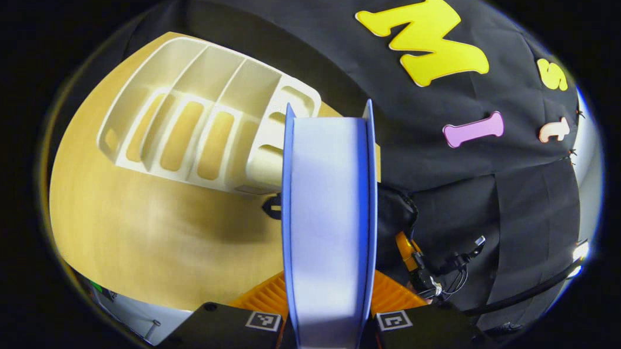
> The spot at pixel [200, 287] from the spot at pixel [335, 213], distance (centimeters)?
41.8 cm
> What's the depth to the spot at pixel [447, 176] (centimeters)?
72.4 cm
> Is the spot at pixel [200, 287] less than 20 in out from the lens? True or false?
True
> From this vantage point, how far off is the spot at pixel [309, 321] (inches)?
3.0 in
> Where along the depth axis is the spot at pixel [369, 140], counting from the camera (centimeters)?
9.0 cm
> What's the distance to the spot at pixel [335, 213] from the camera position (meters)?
0.087 m
